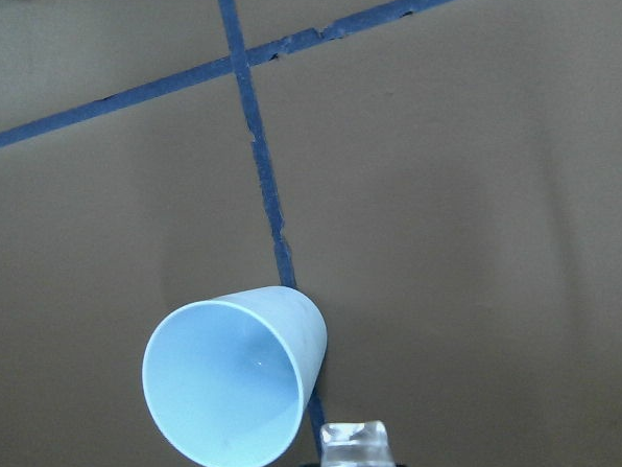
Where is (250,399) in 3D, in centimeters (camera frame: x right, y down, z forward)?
(-3.3, 9.0, 26.3)

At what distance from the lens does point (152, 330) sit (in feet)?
1.026

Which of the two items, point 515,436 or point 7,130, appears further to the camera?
point 7,130

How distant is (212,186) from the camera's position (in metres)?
0.292

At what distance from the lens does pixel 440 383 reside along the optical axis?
26.5cm

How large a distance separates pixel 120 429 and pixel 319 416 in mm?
142

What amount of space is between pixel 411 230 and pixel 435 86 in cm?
7.7

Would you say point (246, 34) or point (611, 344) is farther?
point (246, 34)

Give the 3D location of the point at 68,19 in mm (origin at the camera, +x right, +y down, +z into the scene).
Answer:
(-155, -137, 309)

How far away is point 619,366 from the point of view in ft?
0.789

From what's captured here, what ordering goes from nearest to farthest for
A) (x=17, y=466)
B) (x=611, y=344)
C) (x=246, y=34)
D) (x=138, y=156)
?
(x=611, y=344) → (x=246, y=34) → (x=138, y=156) → (x=17, y=466)

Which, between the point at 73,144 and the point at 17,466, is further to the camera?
the point at 17,466

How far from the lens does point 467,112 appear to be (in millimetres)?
249

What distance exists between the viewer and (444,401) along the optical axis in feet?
0.872

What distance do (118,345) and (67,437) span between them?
84 mm

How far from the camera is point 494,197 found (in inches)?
9.82

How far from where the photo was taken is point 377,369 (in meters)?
0.274

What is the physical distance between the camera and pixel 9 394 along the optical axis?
35.1cm

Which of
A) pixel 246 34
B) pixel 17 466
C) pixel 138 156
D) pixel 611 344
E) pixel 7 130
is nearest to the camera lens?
pixel 611 344

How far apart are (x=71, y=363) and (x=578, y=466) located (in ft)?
1.041

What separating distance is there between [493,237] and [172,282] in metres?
0.192

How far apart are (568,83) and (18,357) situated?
0.389 m

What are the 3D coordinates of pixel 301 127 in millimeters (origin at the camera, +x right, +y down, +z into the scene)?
(-6, -60, 274)
